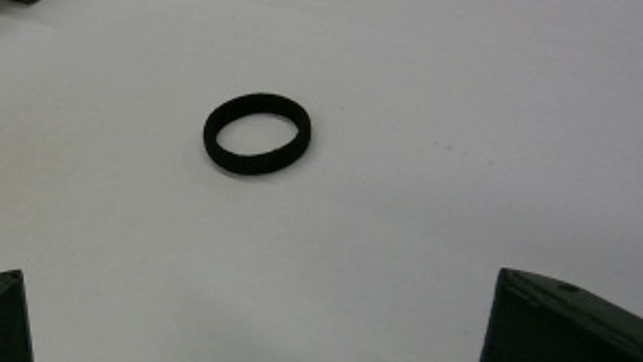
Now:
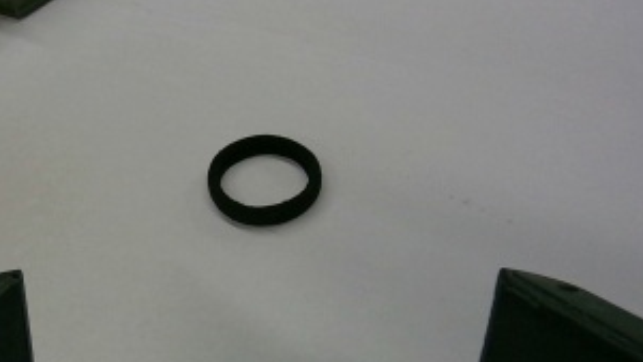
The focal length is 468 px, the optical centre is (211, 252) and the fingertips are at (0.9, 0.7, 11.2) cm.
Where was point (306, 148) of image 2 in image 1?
[296, 103]
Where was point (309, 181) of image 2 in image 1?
[299, 131]
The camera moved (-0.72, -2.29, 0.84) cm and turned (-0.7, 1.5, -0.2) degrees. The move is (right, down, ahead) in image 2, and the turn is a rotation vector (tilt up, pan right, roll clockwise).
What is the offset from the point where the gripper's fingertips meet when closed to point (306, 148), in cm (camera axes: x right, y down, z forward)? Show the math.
Match in image 1: (296, 103)
Lens distortion: small
With the camera's turn undone = (296, 103) rotated by (0.7, -1.5, 0.2) degrees = (284, 98)
Parallax in y = 98 − 148 = -50 px
Pixels from centre = 98 − 252 = -154 px
Depth = (focal length × move down − pixels from centre × move ahead) / parallax = (468 × (-2.29) − (-154) × 0.84) / (-50) = (-1071.72 − (-129.36)) / (-50) = -942.36 / (-50) = 18.8 cm
Right of the camera = (x − centre x) × depth / focal length = (306 − 211) × 18.8 / 468 = 3.8 cm
Down from the camera = (y − centre y) × depth / focal length = (148 − 252) × 18.8 / 468 = -4.2 cm
Offset = (right, down, depth) − fingertips = (3.8, -4.2, 18.8) − (0.9, 0.7, 11.2) = (2.9, -4.9, 7.6) cm
Between the fingers? no
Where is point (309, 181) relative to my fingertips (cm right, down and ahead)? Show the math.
Match in image 1: (299, 131)
Lens distortion: small
With the camera's turn undone = (299, 131) rotated by (0.7, -1.5, 0.2) degrees = (287, 126)
Parallax in y = 126 − 181 = -55 px
Pixels from centre = 126 − 252 = -126 px
Depth = (focal length × move down − pixels from centre × move ahead) / parallax = (468 × (-2.29) − (-126) × 0.84) / (-55) = (-1071.72 − (-105.84)) / (-55) = -965.88 / (-55) = 17.6 cm
Right of the camera = (x − centre x) × depth / focal length = (309 − 211) × 17.6 / 468 = 3.7 cm
Down from the camera = (y − centre y) × depth / focal length = (181 − 252) × 17.6 / 468 = -2.7 cm
Offset = (right, down, depth) − fingertips = (3.7, -2.7, 17.6) − (0.9, 0.7, 11.2) = (2.8, -3.4, 6.4) cm
Between the fingers? no
